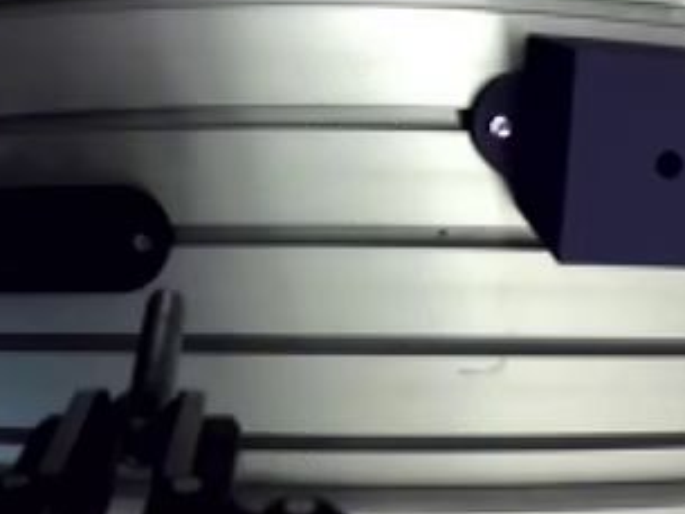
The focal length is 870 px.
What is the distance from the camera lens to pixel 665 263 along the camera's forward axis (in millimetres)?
292

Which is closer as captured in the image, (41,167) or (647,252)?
(647,252)

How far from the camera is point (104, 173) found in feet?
1.147

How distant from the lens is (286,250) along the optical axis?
36.2 centimetres

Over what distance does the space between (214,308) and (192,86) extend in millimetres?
97

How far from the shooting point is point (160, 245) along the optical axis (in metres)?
0.352

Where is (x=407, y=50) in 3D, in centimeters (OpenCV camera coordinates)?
(2.6, -8.2, 33.6)

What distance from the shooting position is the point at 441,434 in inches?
15.61

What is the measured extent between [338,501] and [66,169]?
0.198 m

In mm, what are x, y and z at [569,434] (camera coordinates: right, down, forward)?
(108, 83, 394)

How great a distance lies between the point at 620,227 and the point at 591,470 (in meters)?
0.164

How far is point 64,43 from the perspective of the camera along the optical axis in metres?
0.331

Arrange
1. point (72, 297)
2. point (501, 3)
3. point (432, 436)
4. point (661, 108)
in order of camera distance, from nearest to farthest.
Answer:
point (661, 108), point (501, 3), point (72, 297), point (432, 436)

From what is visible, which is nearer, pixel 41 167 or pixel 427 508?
pixel 41 167

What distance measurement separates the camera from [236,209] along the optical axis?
0.356m

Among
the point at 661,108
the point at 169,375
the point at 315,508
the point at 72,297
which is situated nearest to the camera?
the point at 315,508

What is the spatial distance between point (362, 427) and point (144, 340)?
213 millimetres

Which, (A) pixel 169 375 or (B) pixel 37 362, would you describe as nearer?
(A) pixel 169 375

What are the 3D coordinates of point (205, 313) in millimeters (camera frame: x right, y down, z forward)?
(-59, 24, 370)

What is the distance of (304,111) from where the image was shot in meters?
0.349

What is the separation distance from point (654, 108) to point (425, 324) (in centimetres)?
14.5

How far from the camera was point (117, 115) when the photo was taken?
34.6 centimetres

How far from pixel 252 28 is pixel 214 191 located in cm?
7.0
